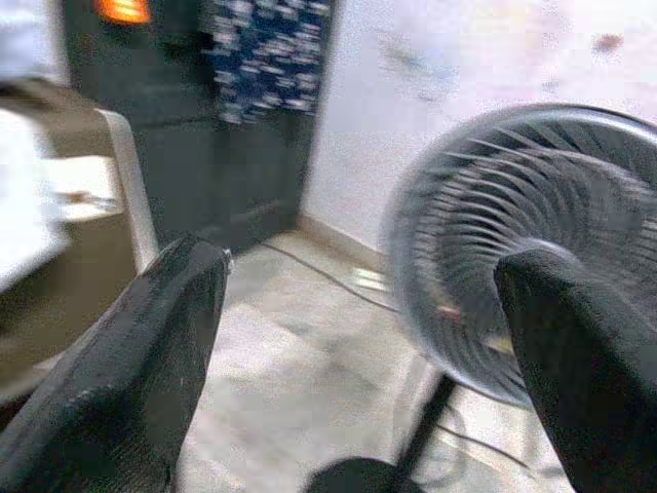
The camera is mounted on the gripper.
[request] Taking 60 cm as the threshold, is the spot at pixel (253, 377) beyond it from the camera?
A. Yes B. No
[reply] A
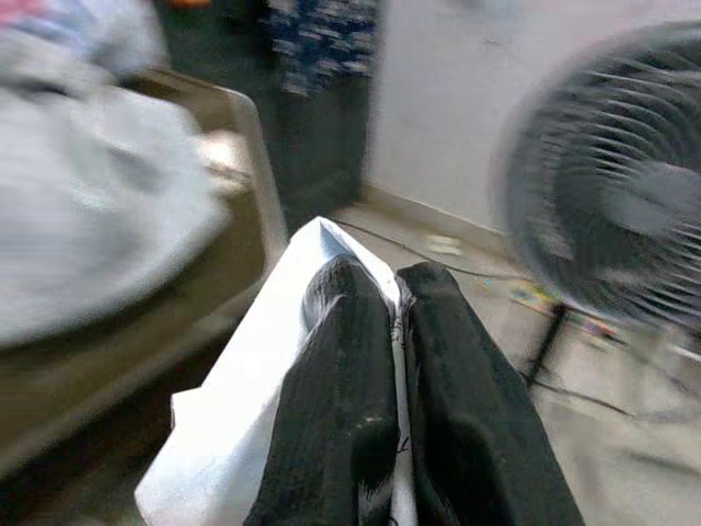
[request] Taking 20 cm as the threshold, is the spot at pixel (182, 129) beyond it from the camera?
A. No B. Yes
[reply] B
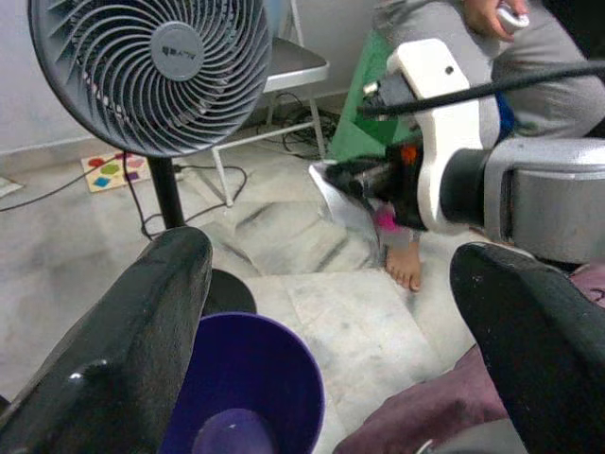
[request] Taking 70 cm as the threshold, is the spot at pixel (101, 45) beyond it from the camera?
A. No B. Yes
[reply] A
